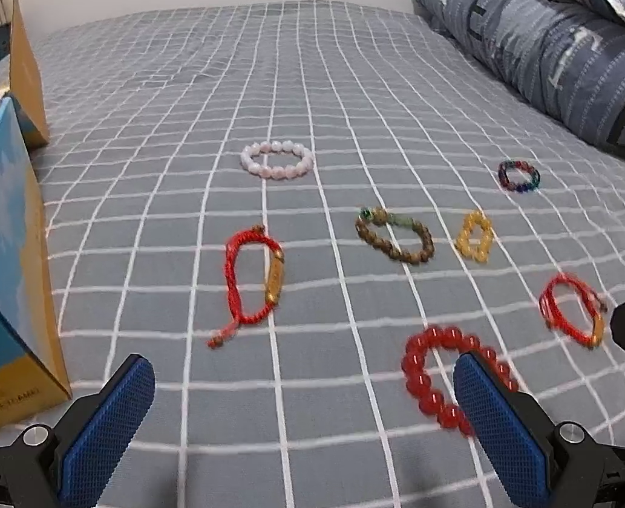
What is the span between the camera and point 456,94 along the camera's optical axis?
0.618 metres

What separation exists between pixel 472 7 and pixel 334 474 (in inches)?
38.99

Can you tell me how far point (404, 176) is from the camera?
0.354 m

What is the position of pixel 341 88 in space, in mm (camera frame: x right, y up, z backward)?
(50, 279, -584)

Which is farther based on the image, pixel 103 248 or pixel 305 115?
pixel 305 115

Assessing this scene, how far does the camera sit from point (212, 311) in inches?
8.86

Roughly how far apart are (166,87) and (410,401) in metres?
0.608

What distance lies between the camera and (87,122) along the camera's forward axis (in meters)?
0.454

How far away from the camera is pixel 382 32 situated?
2.859 ft

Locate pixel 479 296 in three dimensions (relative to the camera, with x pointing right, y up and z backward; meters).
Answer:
(0.120, -0.030, -0.248)

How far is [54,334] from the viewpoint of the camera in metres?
0.194

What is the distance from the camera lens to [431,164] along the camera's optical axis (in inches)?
14.96

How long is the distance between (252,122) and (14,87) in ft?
0.946

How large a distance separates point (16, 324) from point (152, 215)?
16.8 cm

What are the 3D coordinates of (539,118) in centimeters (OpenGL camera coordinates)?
(44.0, 26.3, -58.9)

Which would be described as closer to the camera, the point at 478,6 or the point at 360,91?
the point at 360,91

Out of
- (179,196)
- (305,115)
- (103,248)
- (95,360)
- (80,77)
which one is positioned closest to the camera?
(95,360)

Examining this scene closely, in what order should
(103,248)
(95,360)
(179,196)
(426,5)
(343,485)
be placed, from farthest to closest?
(426,5)
(179,196)
(103,248)
(95,360)
(343,485)

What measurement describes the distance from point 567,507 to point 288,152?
14.89 inches

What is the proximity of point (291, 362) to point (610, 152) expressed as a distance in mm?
667

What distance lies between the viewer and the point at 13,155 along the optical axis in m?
0.204

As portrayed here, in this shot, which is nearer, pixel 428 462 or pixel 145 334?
pixel 428 462

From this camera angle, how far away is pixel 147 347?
201 millimetres
